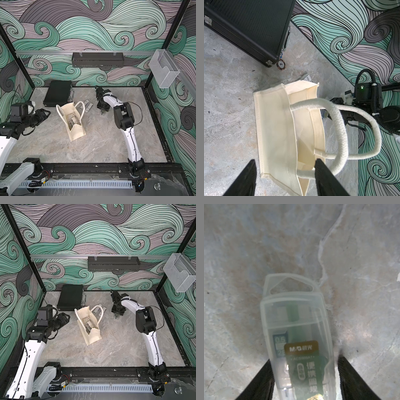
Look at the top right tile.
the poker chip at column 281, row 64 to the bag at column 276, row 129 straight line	251 millimetres.
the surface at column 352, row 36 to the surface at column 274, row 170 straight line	643 millimetres.
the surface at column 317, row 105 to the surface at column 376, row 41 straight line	621 millimetres.
